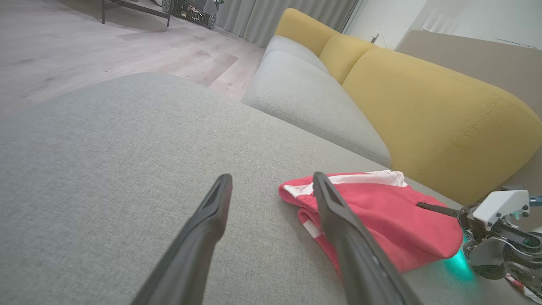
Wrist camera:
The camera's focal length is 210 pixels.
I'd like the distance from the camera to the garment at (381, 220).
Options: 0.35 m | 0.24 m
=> 0.24 m
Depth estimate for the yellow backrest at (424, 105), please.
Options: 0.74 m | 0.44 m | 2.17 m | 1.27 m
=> 0.74 m
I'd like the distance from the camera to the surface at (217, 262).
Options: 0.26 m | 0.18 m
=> 0.18 m
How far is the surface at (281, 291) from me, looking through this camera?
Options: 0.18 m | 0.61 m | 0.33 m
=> 0.18 m
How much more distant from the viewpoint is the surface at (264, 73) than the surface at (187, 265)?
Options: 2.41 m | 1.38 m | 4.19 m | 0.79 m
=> 0.79 m
